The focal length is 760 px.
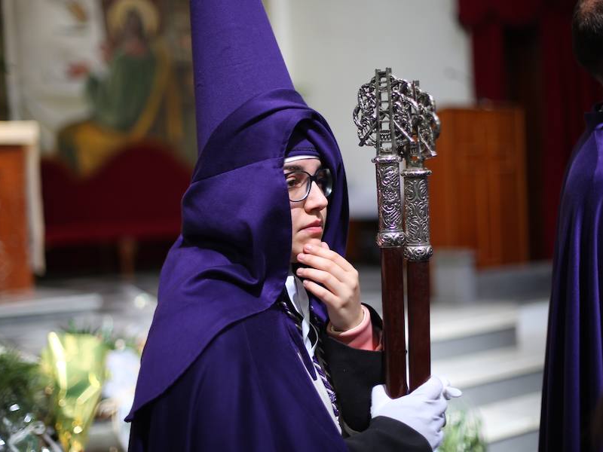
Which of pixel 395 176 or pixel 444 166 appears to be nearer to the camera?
pixel 395 176

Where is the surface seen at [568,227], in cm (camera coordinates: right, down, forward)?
(64, 0, 183)

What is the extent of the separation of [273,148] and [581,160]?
2.57ft

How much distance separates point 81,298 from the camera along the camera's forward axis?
17.3ft

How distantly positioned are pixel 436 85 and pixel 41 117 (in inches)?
181

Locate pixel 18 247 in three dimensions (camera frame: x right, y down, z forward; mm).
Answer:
(-2008, 152, 5385)

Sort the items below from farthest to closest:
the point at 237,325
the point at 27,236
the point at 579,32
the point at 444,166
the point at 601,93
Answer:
1. the point at 601,93
2. the point at 444,166
3. the point at 27,236
4. the point at 579,32
5. the point at 237,325

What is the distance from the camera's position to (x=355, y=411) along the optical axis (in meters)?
1.63

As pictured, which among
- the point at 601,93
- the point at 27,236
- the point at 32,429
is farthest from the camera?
the point at 601,93

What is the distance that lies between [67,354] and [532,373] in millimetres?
3065

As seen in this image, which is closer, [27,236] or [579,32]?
[579,32]

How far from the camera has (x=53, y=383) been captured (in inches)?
100.0

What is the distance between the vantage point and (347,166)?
9324 millimetres

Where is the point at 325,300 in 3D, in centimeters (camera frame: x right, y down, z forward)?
(5, 15, 157)

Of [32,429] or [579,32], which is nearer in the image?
[579,32]

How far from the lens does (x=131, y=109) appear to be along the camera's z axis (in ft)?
30.7

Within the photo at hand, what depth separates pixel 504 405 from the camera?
4450 millimetres

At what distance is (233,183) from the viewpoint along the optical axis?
5.05 feet

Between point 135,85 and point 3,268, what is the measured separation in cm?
451

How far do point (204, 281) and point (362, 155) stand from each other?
25.3 feet

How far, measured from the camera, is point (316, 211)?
1642 millimetres

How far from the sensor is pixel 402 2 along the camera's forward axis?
361 inches

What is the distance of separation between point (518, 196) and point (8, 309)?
4.80m
